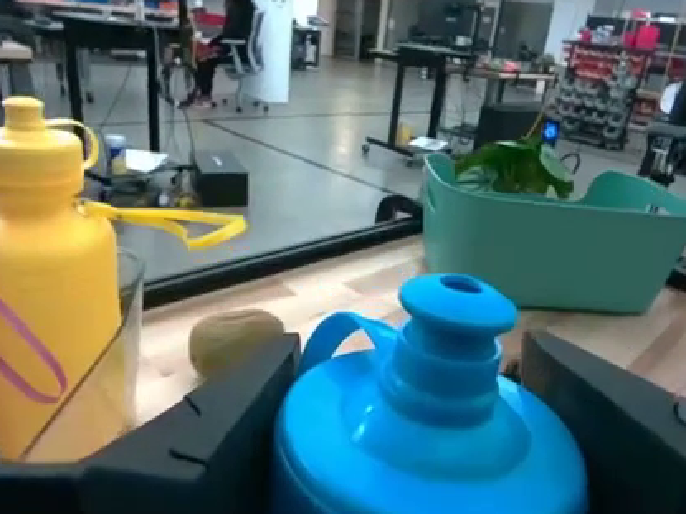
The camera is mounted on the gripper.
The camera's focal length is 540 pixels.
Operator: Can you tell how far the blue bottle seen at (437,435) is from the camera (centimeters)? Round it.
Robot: Somewhere near 7 centimeters.
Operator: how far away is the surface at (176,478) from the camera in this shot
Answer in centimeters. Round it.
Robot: Roughly 5 centimeters from the viewpoint.
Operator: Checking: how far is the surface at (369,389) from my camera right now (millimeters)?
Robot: Approximately 78 millimeters.
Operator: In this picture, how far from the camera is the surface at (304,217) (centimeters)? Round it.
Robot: Close to 327 centimeters.
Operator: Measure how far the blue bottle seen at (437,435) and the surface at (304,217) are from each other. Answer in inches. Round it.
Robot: They're about 127 inches apart.
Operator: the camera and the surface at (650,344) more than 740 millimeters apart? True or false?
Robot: False
